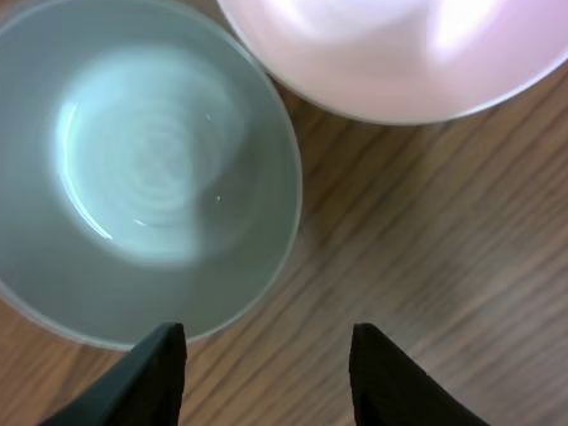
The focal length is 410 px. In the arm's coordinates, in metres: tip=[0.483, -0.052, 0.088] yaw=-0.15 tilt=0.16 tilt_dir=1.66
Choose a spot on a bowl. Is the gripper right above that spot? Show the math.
Bowl: pixel (117, 162)
Where the gripper would land: (269, 226)
Gap right in the image ≈ -0.067 m
Gap up in the image ≈ 0.026 m
Image right, in the arm's axes = (cos(yaw), sin(yaw)) = (cos(-0.15), sin(-0.15)) = (0.989, -0.149)
Image up, in the arm's axes = (-sin(yaw), cos(yaw)) = (0.149, 0.989)
Move = gap right × image right + gap up × image up = -0.067 × (0.989, -0.149) + 0.026 × (0.149, 0.989) = (-0.062, 0.036) m
New position = tip + move = (0.483, -0.052) + (-0.062, 0.036) = (0.421, -0.016) m
Length of the move = √((-0.062)² + 0.036²) = 0.072 m
Lined up (within 0.02 m)? 0.072 ≥ 0.02, so no
